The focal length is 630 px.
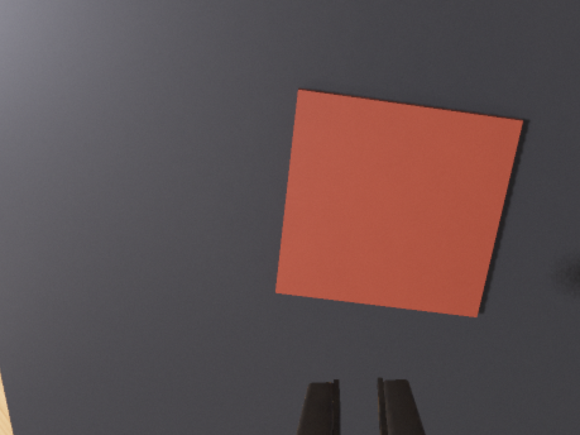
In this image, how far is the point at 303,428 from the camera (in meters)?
0.120

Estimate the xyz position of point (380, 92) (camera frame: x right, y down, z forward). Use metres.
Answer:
(0.028, -0.038, 0.187)

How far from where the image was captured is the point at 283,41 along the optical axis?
7.25 inches

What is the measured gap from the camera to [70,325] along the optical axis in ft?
0.745

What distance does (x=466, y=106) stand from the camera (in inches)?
7.32

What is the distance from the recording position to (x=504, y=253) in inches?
7.98

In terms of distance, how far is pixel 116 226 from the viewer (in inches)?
8.33

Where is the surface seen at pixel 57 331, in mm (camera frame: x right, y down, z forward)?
(-80, 39, 229)

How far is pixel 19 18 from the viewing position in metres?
0.189

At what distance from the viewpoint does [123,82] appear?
0.193 meters
